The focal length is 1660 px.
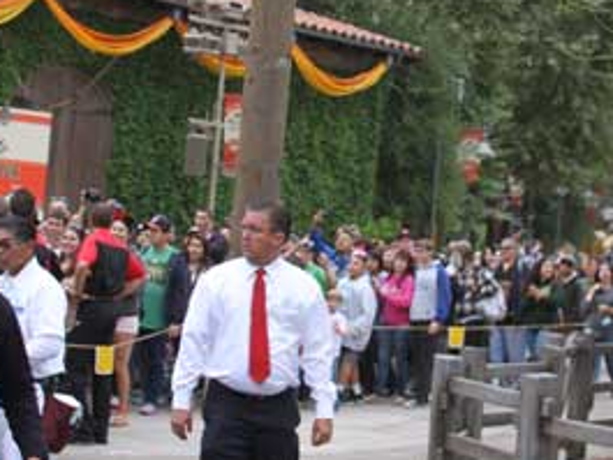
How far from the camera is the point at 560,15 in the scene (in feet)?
129

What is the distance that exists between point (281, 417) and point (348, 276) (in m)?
10.9

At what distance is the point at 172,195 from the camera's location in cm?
2674

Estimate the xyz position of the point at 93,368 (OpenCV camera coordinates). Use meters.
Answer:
(-1.75, 1.14, 13.92)

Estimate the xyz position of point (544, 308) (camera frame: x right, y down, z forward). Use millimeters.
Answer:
(2899, 960, 20115)

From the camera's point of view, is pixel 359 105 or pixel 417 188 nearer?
pixel 359 105

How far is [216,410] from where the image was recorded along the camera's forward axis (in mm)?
7914

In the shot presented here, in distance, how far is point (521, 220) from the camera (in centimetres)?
5120

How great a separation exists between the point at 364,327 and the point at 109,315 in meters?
5.00

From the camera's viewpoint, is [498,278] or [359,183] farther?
[359,183]

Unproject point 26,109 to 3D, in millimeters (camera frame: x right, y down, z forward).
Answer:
(-4110, -1775, 24643)

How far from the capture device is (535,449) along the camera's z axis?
9.42m

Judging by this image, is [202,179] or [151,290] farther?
[202,179]

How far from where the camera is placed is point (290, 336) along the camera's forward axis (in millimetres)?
7949

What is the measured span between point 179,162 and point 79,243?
1101 centimetres

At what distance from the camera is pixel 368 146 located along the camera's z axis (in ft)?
97.7

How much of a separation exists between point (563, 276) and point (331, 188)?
9.09 meters

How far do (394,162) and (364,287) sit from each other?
1560 cm

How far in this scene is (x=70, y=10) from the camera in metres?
25.1

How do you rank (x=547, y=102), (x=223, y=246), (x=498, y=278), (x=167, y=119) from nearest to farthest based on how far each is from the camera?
(x=223, y=246)
(x=498, y=278)
(x=167, y=119)
(x=547, y=102)

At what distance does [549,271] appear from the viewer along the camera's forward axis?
2026 cm

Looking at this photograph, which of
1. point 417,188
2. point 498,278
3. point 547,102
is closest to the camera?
point 498,278

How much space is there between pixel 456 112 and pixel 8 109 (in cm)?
1366
